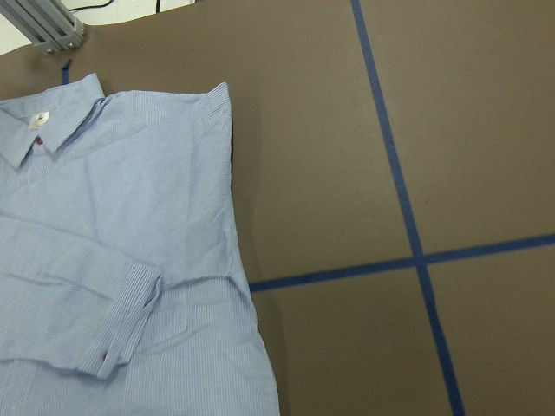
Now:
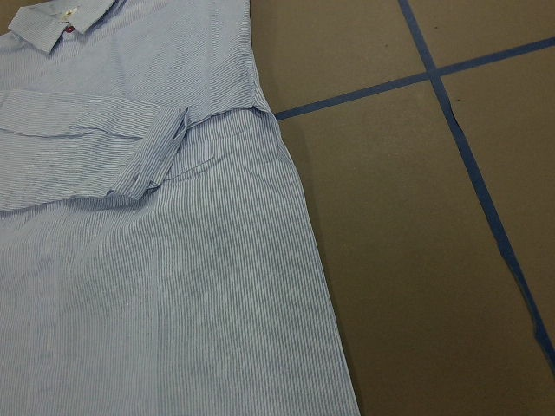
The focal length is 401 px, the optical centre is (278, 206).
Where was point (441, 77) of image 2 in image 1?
[428, 266]
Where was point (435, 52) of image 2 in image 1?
[423, 233]
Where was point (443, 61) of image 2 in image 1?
[431, 246]
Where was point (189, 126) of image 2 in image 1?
[162, 288]
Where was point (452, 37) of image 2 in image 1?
[441, 216]
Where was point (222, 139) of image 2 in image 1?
[196, 308]
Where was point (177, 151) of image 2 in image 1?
[148, 316]
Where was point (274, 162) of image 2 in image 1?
[248, 347]
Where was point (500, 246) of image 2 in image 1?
out of view
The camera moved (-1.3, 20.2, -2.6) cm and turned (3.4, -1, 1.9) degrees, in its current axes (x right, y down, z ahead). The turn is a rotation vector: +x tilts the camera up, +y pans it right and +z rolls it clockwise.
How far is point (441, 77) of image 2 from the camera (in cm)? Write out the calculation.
In image 1: (428, 266)
Lens distortion: small
Without the rotation = (428, 266) rotated by (-3.4, 1, -1.9) degrees = (440, 286)
Disparity in y = 286 - 77 = 209 px
Pixels from centre = 286 - 206 = 80 px
Depth = (focal length * move down - pixels from centre * move ahead) / disparity = (401 * 20.2 - 80 * (-2.6)) / 209 = (8100.2 - (-208)) / 209 = 8308.2 / 209 = 39.8 cm
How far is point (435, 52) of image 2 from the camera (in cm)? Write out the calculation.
In image 1: (423, 233)
Lens distortion: small
Without the rotation = (423, 233) rotated by (-3.4, 1, -1.9) degrees = (433, 252)
Disparity in y = 252 - 52 = 200 px
Pixels from centre = 252 - 206 = 46 px
Depth = (focal length * move down - pixels from centre * move ahead) / disparity = (401 * 20.2 - 46 * (-2.6)) / 200 = (8100.2 - (-119.6)) / 200 = 8219.8 / 200 = 41.1 cm
